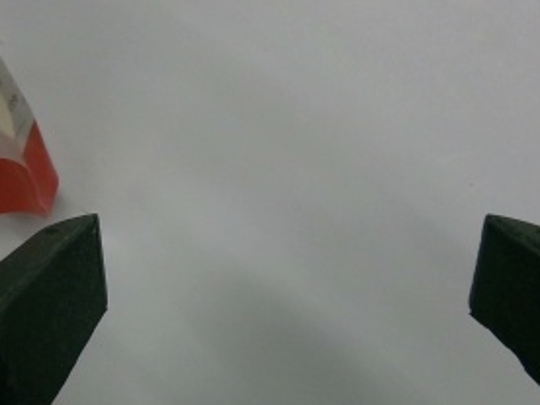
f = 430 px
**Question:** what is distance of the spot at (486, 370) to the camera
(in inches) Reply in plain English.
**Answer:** The spot at (486, 370) lies at roughly 5.6 inches from the camera.

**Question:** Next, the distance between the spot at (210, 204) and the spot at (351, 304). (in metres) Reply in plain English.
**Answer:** Going straight from the spot at (210, 204) to the spot at (351, 304) covers 0.058 metres.

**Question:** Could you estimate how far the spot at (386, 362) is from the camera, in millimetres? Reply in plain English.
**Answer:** Looking through the camera, the spot at (386, 362) is about 136 millimetres away.

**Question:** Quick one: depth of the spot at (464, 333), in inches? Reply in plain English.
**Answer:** From where the picture was taken, the spot at (464, 333) is about 5.8 inches away.

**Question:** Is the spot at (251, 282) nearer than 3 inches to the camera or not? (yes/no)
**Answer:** no

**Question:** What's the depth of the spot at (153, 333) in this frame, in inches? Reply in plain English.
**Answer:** From the viewpoint of this photo, the spot at (153, 333) is 4.9 inches away.

